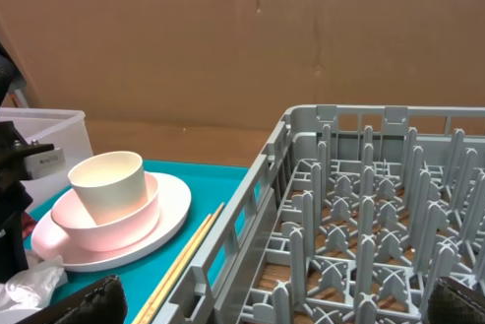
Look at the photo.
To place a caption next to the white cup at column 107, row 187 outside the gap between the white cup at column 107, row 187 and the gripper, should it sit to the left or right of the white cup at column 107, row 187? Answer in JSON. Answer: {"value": "left"}
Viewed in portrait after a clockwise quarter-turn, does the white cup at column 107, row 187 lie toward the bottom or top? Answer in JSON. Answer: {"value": "top"}
